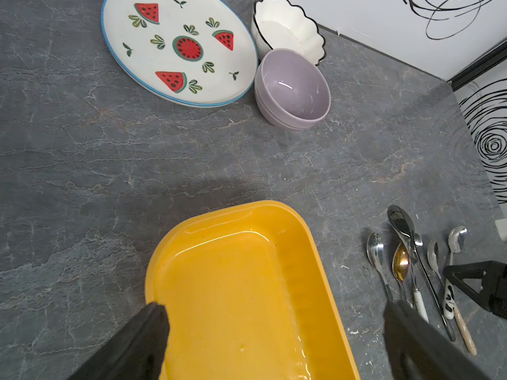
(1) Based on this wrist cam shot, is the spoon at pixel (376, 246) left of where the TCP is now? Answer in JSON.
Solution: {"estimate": false}
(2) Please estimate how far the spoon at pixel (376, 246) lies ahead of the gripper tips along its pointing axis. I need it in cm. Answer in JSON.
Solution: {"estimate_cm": 24.4}
